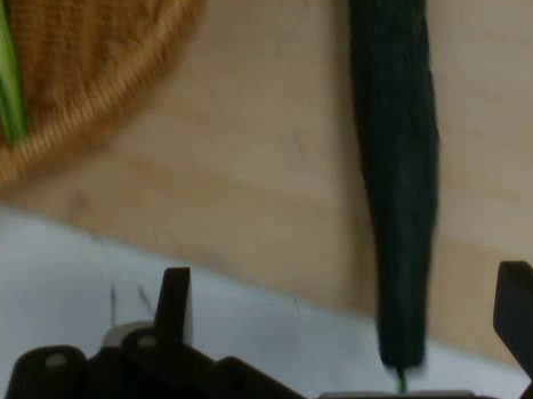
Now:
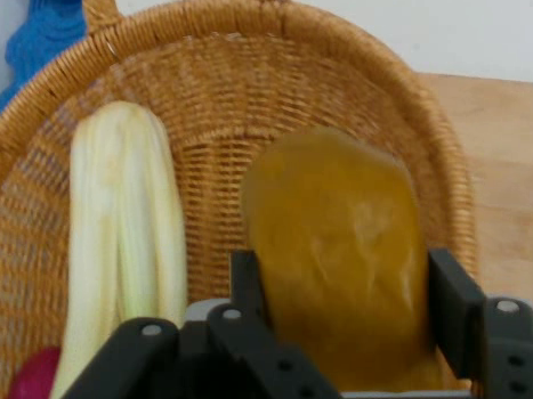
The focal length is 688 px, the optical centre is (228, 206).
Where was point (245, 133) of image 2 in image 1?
out of view
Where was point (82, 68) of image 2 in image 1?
out of view
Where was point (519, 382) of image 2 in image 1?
on the gripper
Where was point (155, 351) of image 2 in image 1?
on the gripper
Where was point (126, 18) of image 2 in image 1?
out of view
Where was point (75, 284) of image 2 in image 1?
out of view
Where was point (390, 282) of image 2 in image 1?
out of view
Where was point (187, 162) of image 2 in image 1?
out of view
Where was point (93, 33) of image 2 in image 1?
out of view
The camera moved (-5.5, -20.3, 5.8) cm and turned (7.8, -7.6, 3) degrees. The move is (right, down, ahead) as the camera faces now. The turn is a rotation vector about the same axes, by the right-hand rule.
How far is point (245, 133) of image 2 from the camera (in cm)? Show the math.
Same point in image 1: out of view, so can't triangulate
Depth by eye ≈ 40.3 cm
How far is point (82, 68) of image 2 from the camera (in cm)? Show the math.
Same point in image 1: out of view, so can't triangulate
Depth by eye ≈ 38.2 cm
